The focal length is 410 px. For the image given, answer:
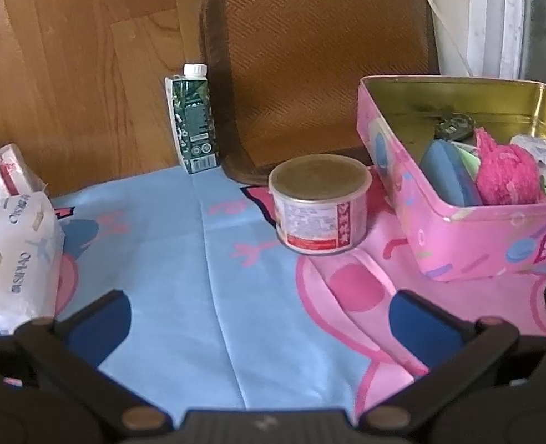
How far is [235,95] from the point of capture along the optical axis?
0.525 m

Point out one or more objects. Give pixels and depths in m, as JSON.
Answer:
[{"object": "blue pouch", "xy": [448, 170], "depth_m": 0.330}, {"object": "counter", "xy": [173, 261], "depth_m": 0.345}, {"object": "fuzzy pink toy", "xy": [506, 175], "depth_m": 0.299}]

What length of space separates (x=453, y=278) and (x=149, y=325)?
23.0 centimetres

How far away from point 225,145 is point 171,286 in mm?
266

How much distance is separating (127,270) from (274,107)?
315 millimetres

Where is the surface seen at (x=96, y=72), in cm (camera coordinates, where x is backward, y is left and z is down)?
(-46.3, 22.4, -18.6)

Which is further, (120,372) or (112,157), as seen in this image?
(112,157)

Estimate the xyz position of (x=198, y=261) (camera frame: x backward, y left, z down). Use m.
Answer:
(-0.345, 0.062, 0.034)

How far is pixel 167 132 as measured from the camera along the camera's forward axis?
536mm

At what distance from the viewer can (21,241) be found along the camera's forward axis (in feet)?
0.964

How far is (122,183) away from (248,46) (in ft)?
0.768

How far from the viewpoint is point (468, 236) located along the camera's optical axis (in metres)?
0.269

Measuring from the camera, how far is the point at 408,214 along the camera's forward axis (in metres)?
0.324

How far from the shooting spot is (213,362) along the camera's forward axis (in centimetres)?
25.7

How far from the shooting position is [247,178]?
1.494 feet

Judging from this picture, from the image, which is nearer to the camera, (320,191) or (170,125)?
(320,191)

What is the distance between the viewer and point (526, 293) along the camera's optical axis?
27.3cm

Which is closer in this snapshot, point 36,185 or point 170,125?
point 36,185
